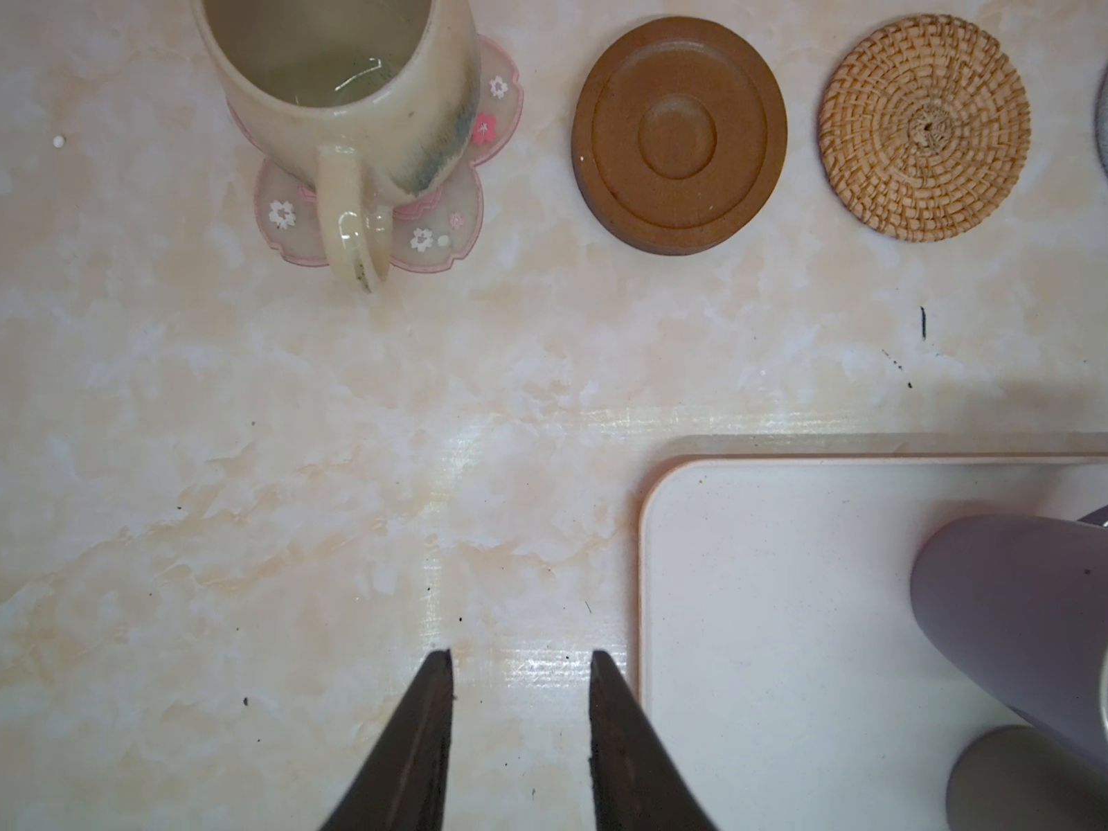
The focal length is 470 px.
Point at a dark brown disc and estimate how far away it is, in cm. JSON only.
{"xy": [678, 133], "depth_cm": 24.1}
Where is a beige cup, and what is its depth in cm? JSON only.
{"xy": [370, 122], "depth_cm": 16.2}
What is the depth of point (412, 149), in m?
0.180
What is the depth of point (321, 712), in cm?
25.1
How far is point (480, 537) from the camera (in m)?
0.250
